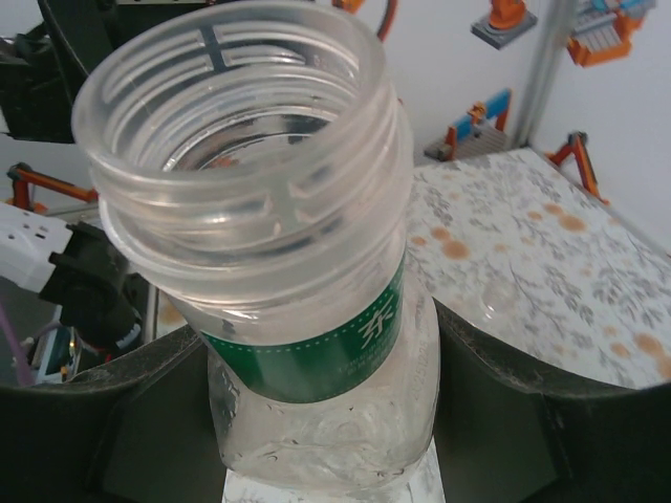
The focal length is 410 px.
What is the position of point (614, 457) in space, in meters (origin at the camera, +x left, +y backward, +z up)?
(-0.033, -0.049, -0.025)

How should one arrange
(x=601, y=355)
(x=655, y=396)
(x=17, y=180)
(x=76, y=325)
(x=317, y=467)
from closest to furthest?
(x=655, y=396)
(x=317, y=467)
(x=76, y=325)
(x=601, y=355)
(x=17, y=180)

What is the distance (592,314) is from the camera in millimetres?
520

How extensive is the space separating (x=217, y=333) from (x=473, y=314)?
19.51 inches

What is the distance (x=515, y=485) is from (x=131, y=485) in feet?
0.217

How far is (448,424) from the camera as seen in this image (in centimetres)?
10.9

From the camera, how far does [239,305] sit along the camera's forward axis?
69mm

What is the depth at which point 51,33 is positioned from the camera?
18.8 centimetres

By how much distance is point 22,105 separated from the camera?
0.287 meters

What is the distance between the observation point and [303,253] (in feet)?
0.217

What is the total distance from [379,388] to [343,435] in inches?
0.56

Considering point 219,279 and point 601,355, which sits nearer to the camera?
point 219,279

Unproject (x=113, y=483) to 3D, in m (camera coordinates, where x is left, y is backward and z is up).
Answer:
(0.035, -0.064, -0.037)

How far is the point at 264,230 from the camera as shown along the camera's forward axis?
0.205ft

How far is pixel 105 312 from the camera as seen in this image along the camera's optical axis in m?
0.447

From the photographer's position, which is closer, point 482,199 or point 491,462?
point 491,462

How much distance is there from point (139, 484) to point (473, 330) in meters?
0.080
